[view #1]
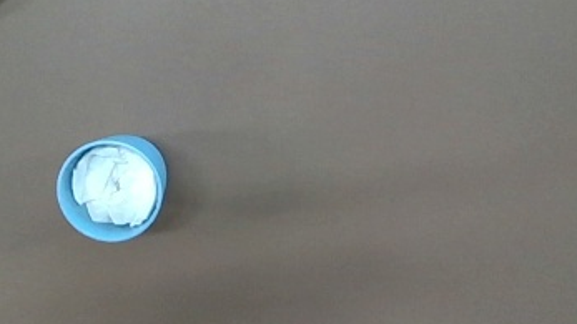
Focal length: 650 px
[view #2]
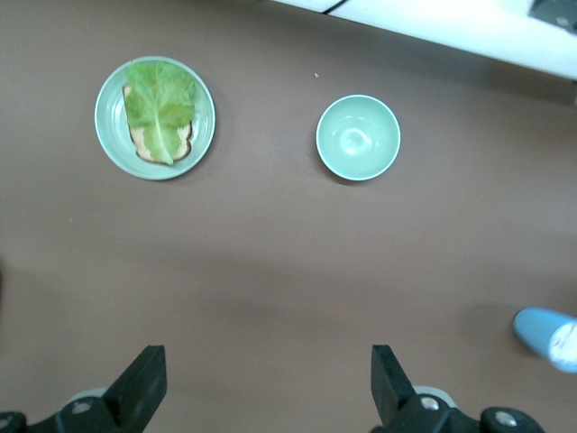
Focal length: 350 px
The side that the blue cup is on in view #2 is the right.
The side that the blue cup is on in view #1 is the left.
